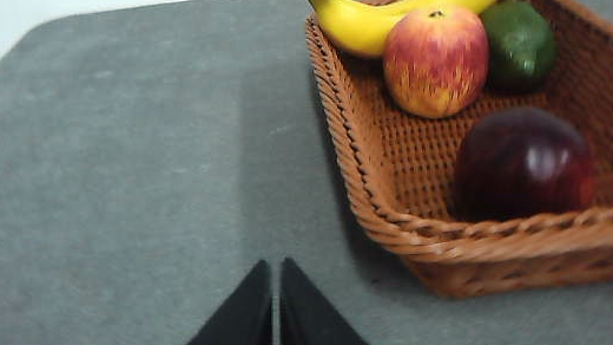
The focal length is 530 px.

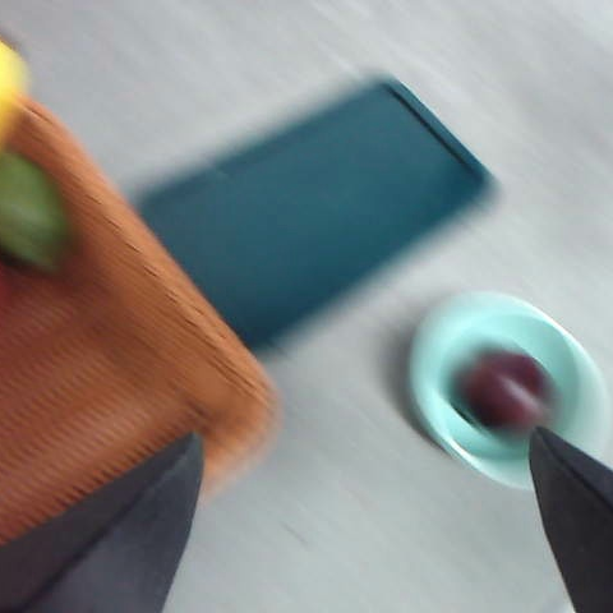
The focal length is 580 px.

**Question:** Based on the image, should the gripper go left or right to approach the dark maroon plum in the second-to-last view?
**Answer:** right

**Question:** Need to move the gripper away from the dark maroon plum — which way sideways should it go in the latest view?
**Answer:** left

